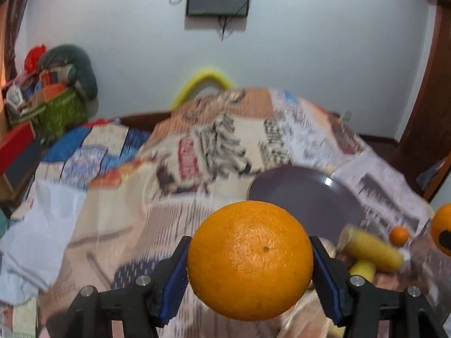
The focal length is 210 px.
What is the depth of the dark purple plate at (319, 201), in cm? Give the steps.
Actual span ≈ 16.6 cm
Edges: (263, 172), (350, 224)
Apparent span = sqrt((350 - 263)^2 + (224 - 172)^2) = 101 px
Depth = focal length * actual span / apparent span = 210 * 16.6 / 101 = 34.5 cm
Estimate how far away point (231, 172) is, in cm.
36.0
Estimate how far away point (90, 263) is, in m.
0.204
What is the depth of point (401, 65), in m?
1.397
